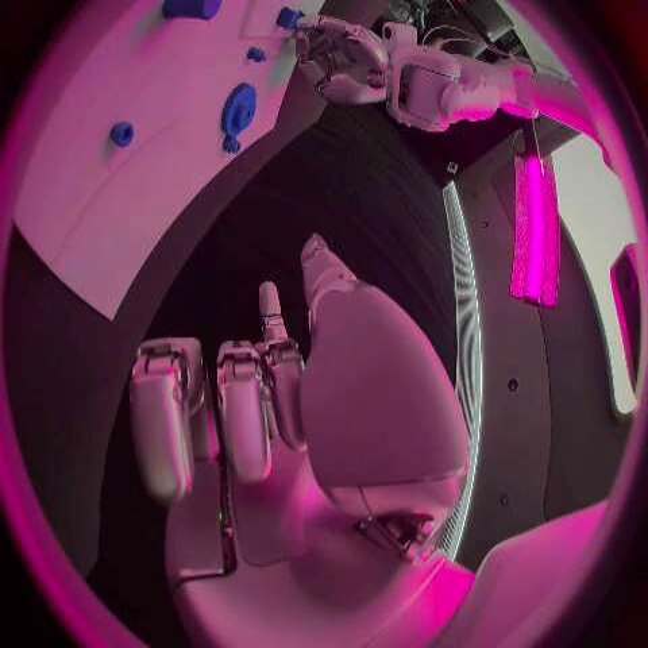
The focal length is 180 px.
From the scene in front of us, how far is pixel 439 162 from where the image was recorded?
1.876 metres

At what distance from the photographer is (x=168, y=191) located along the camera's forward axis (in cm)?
14.3

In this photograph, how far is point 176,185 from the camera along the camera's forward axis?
152mm

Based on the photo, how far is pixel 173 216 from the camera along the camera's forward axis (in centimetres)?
17.9

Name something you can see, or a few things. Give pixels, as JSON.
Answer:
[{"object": "blue disc", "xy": [238, 110]}]

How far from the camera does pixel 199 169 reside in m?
0.176

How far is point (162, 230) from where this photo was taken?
0.563 feet

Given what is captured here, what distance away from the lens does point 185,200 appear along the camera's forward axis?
0.612ft

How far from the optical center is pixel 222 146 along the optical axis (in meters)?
0.190
